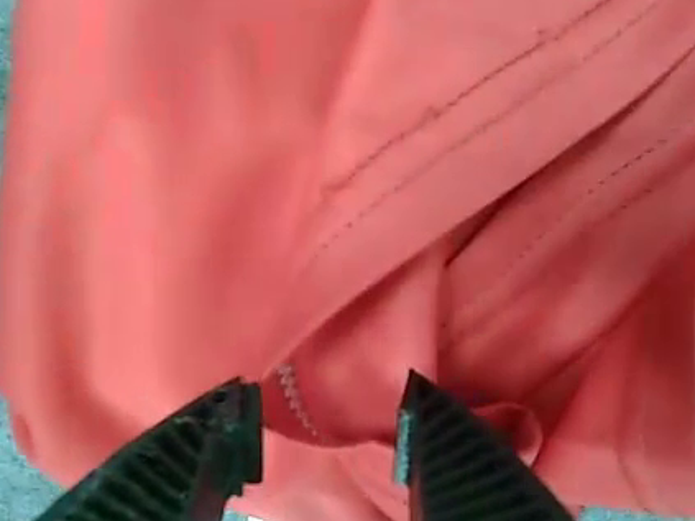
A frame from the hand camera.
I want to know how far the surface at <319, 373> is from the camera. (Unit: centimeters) 15.7 cm
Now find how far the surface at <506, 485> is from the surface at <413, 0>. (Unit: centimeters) 8.8 cm
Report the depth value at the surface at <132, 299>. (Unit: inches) 6.1 in
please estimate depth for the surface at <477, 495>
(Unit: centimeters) 10.0 cm
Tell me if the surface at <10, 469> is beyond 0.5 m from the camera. nope
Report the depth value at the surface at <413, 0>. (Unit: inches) 5.5 in
